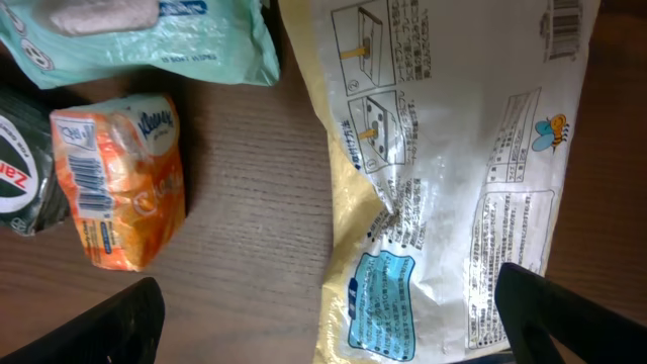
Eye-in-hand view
> Is it true that the barcode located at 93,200 is anywhere but the left half of the image?
no
> To get the barcode out of the picture by the shortest sideways route, do I slide it right or left?
left
> Plotting raw top-origin pixel (x, y) centers on a standard y-up chart, which point sits nearer the chart's bottom, the barcode or the packet located at 115,135?
the packet
